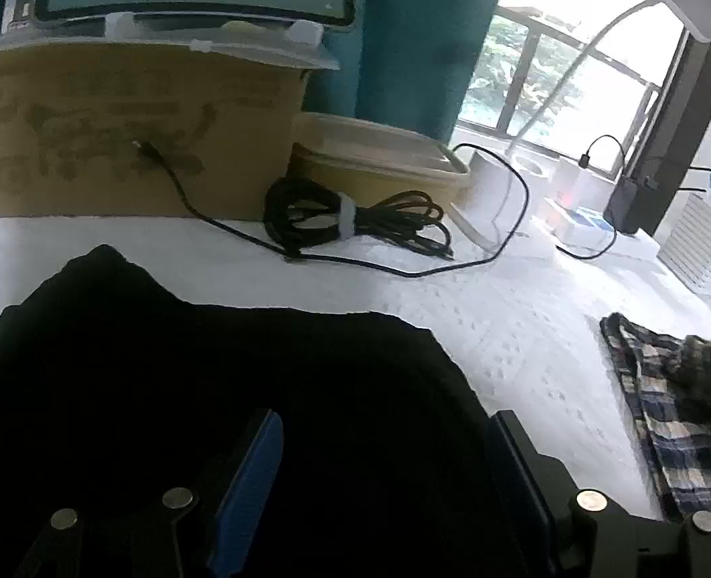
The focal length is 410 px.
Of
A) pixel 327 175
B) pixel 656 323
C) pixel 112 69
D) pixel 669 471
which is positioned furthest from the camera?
pixel 656 323

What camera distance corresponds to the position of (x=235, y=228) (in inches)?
11.37

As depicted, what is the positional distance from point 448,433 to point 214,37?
25.1 cm

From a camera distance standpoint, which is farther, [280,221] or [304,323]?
[280,221]

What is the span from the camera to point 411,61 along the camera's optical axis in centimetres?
35.6

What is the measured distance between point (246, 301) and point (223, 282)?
0.02 m

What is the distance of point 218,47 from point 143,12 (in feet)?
0.23

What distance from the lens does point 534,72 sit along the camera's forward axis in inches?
67.80

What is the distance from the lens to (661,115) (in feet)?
1.47

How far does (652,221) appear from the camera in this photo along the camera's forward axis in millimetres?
508

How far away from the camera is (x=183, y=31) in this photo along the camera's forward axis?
0.654 feet

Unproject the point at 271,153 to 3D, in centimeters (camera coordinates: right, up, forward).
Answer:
(-5.9, 9.4, 27.1)

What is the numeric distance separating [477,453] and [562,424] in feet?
0.25

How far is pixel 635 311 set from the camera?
1.128 ft

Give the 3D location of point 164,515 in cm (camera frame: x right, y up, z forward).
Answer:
(-3.8, -4.3, 6.6)

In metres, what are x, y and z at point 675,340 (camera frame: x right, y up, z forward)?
(0.291, -0.043, 0.291)

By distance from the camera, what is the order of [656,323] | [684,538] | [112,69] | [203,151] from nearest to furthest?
[684,538] → [112,69] → [203,151] → [656,323]

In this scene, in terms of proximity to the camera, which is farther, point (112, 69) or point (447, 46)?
point (447, 46)

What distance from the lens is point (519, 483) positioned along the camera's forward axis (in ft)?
0.26

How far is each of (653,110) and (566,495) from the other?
649 millimetres

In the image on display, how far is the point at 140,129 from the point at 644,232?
1.993ft

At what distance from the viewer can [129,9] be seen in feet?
0.63

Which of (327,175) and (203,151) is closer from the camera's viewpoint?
(203,151)
